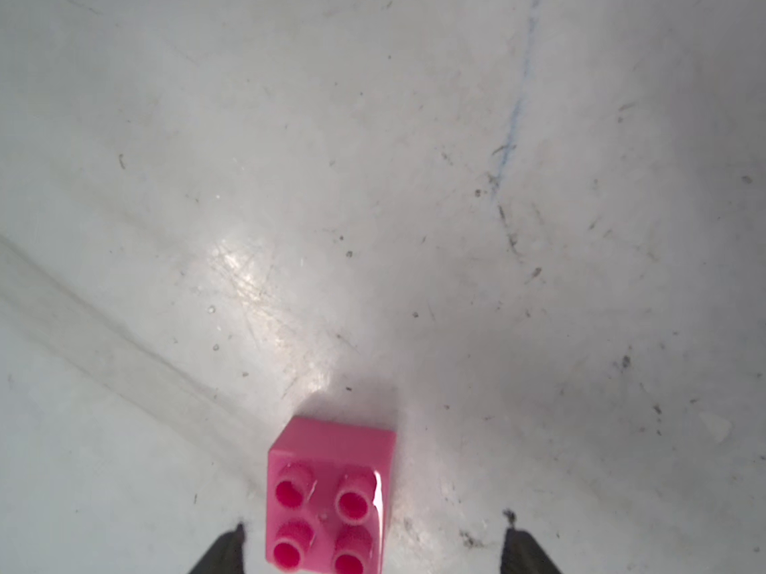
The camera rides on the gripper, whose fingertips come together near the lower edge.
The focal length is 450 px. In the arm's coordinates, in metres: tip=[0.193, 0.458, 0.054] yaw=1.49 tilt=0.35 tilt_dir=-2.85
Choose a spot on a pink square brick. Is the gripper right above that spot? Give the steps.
Pink square brick: pixel (328, 459)
Spot straight below the gripper: (394, 505)
Error right in the picture ~ -0.017 m
Error up in the picture ~ 0.012 m
Picture right, in the arm's axes = (cos(yaw), sin(yaw)) = (cos(1.49), sin(1.49)) = (0.081, 0.997)
Picture up, in the arm's axes = (-sin(yaw), cos(yaw)) = (-0.997, 0.081)
Move = error right * picture right + error up * picture up = -0.017 * (0.081, 0.997) + 0.012 * (-0.997, 0.081) = (-0.013, -0.016) m
New position = tip + move = (0.193, 0.458) + (-0.013, -0.016) = (0.180, 0.442) m
Distance to move = sqrt((-0.013)**2 + (-0.016)**2) = 0.021 m
Lined up (within 0.02 m)? 0.021 >= 0.02, so no
